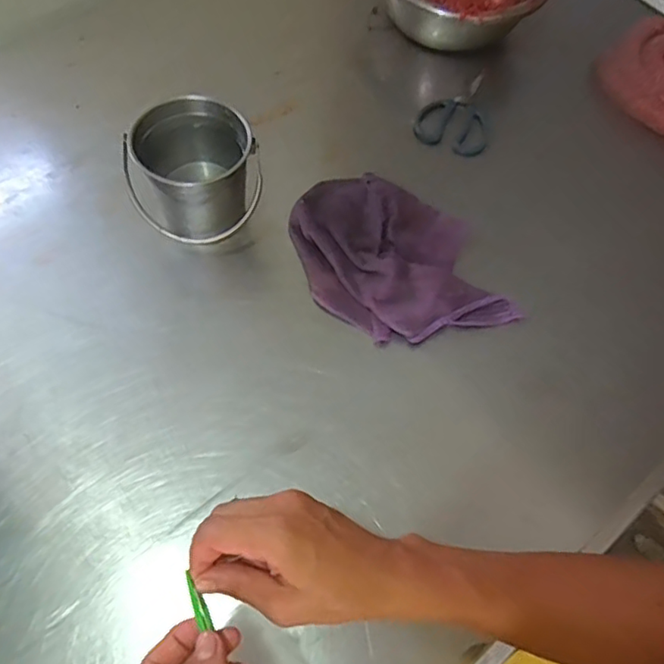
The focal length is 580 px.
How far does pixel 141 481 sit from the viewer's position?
1.978ft

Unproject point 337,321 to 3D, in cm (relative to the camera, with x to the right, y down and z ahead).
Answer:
(0.7, -1.3, 70.5)

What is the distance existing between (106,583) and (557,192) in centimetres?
126.2

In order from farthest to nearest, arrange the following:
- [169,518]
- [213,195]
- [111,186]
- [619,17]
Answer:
[619,17], [111,186], [213,195], [169,518]

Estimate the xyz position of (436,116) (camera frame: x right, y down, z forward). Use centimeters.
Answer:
(15.7, -32.5, 86.8)

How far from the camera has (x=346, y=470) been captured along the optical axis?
629 millimetres

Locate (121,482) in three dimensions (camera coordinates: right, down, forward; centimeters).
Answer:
(-21.8, 15.6, 60.1)

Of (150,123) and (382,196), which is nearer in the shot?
(150,123)

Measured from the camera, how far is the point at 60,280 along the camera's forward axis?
27.90 inches

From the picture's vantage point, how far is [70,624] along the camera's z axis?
0.545m

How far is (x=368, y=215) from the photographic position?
2.436 feet

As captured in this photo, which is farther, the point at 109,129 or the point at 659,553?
the point at 659,553

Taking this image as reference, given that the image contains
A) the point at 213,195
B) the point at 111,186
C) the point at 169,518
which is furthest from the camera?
the point at 111,186

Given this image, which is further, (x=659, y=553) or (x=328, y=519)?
(x=659, y=553)

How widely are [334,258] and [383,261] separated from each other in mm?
61

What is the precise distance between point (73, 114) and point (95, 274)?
280 mm

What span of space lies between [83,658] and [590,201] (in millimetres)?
1321

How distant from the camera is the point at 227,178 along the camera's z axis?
68.0cm

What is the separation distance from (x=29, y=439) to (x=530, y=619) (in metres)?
0.516

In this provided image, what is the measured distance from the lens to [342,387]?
2.217 ft

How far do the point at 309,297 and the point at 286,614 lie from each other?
0.424 metres

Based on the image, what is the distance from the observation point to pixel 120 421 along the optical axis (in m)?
0.628

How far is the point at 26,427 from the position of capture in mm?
621
